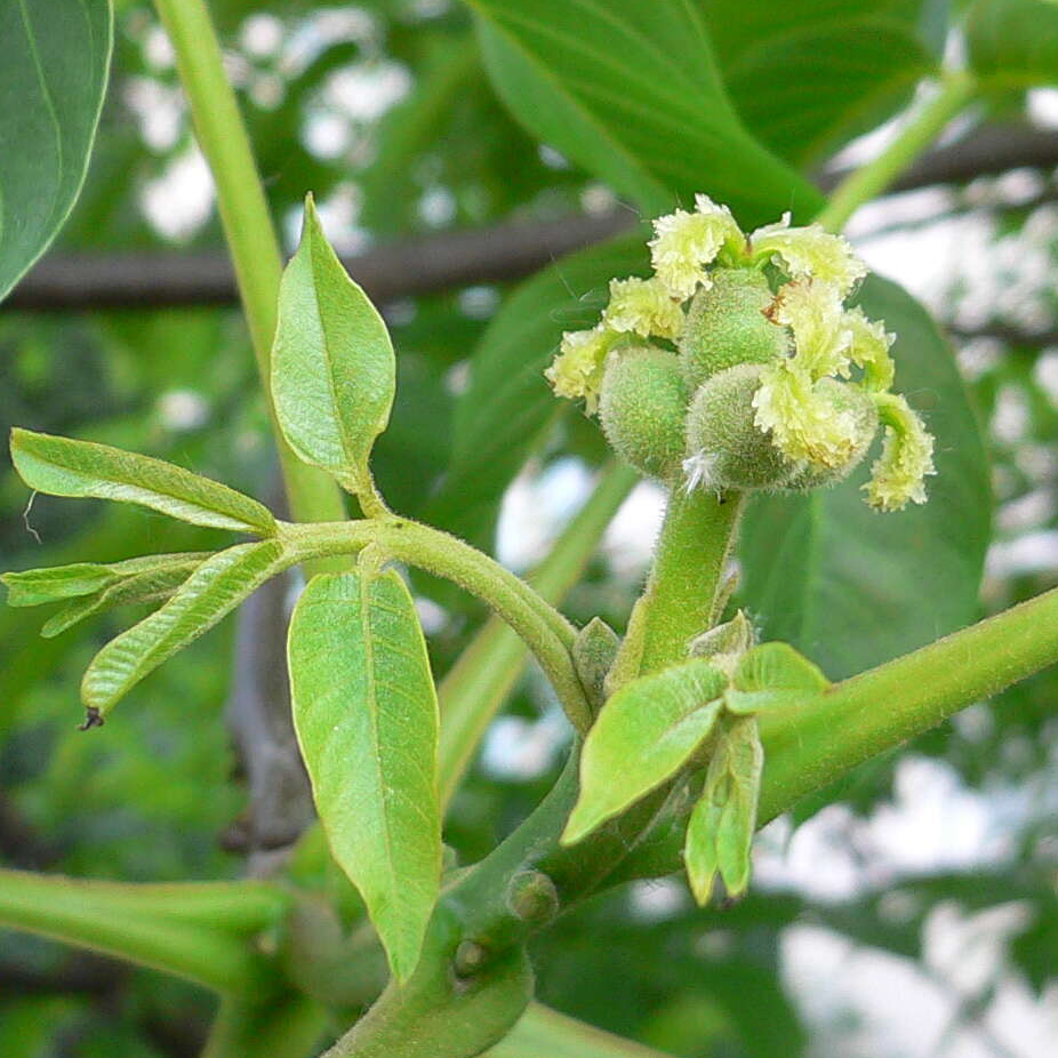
The camera depth at the dark tree branch @ (438, 258) is 60.3cm.
In this image, the depth of point (49, 3) is roughly 28.4cm.
Looking through the camera, the unfurling young leaf @ (373, 745) is about 20.7cm away.
From where the picture was taken, the young walnut fruit @ (746, 367) is about 22.4cm away.
The extra depth of point (618, 43) over point (816, 342) is 8.3cm.
Measured in 3D, the distance from the dark tree branch @ (438, 258) to the young walnut fruit @ (746, 367) is 38.5cm.
